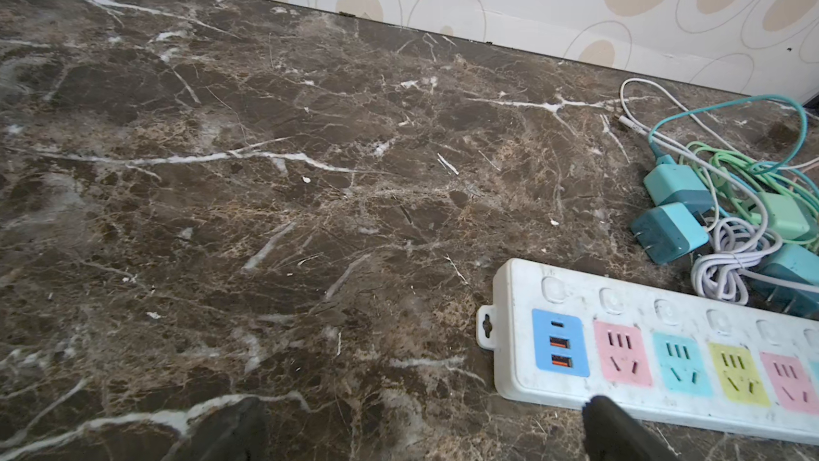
fingertip plane to the long power strip at pixel (691,358) ... 0.088 meters.
the long power strip at pixel (691,358) horizontal side vs hand ... Right.
